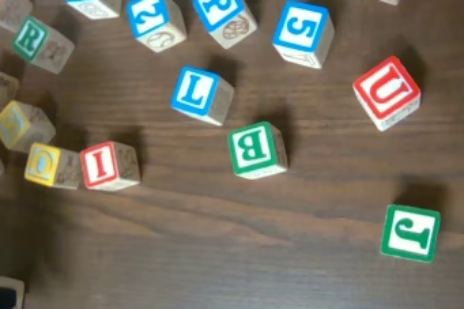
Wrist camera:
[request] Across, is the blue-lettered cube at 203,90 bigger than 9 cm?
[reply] No
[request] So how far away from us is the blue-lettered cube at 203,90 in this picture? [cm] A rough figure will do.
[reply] Roughly 30 cm
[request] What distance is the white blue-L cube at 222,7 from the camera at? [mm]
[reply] Roughly 301 mm
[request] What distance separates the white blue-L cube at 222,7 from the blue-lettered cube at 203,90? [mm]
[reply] Roughly 58 mm
